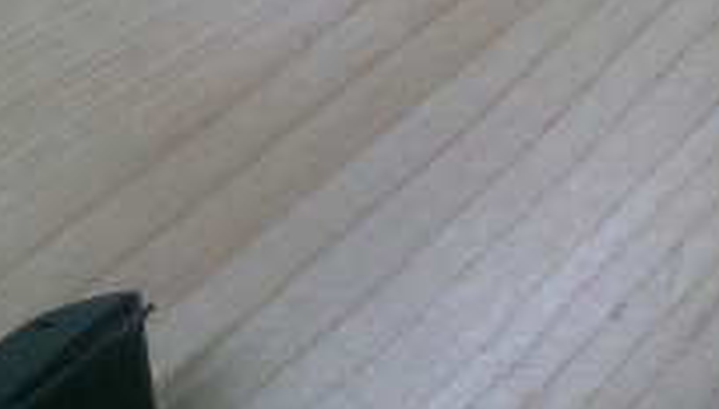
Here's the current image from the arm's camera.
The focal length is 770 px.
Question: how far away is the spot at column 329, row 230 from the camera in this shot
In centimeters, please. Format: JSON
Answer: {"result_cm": 11.2}

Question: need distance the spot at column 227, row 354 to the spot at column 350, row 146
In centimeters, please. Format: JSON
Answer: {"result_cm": 3.7}

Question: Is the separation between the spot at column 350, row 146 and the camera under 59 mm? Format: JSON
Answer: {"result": false}

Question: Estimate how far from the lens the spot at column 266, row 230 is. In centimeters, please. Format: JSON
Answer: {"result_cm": 11.3}

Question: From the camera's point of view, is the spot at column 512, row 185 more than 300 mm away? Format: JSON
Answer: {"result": false}

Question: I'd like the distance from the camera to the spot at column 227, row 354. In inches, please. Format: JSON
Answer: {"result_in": 4.1}

